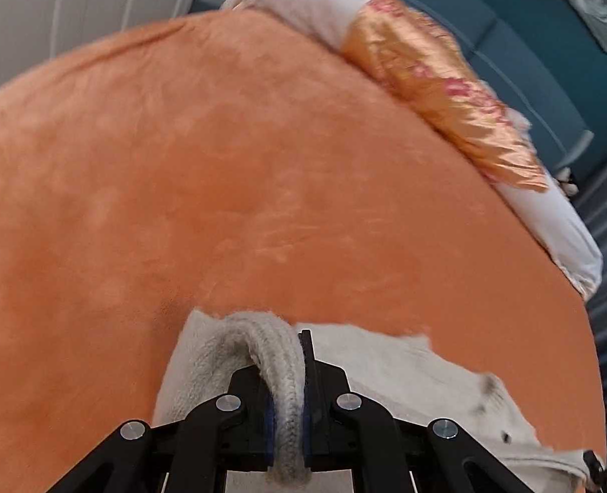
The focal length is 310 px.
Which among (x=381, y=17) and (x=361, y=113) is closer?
(x=361, y=113)

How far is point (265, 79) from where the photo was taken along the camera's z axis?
432 millimetres

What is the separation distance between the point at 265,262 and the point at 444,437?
0.195m

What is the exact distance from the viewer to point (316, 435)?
0.067 meters

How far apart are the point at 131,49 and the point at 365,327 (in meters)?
0.453

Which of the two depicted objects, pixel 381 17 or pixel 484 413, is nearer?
pixel 484 413

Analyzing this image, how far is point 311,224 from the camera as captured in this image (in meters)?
0.294

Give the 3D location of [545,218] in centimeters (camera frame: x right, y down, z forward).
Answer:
(77.4, -10.3, 76.6)

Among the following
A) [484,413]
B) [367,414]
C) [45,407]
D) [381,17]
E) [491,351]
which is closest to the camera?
[367,414]

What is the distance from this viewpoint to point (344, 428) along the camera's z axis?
0.228 ft

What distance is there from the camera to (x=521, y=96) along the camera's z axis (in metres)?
1.272

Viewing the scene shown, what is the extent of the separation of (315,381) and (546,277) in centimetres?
91.4

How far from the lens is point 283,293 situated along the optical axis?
23.3 centimetres

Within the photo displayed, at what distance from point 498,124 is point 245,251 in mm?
842

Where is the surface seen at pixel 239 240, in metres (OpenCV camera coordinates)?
(-0.050, -0.005, 0.239)

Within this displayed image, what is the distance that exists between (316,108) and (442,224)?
0.861ft

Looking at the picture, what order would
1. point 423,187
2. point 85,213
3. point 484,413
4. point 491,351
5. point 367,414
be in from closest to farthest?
point 367,414 → point 85,213 → point 484,413 → point 491,351 → point 423,187

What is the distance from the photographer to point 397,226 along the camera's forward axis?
0.369m

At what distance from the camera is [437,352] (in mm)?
282

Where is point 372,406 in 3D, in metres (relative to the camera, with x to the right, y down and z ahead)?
(0.019, 0.042, 0.073)

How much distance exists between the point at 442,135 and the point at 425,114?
7.7 centimetres

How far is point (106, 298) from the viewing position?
161 mm

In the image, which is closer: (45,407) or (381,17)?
(45,407)
